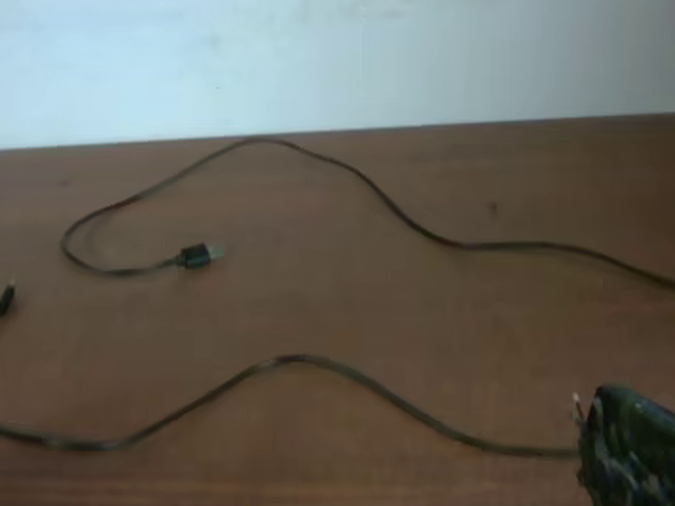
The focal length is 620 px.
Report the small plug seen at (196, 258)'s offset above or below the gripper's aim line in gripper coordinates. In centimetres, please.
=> You'd move 15.4 cm down.
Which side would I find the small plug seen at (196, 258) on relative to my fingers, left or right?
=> Left, judging by the image.
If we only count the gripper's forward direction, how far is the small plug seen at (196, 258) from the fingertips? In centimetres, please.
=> 29.8 cm or so.
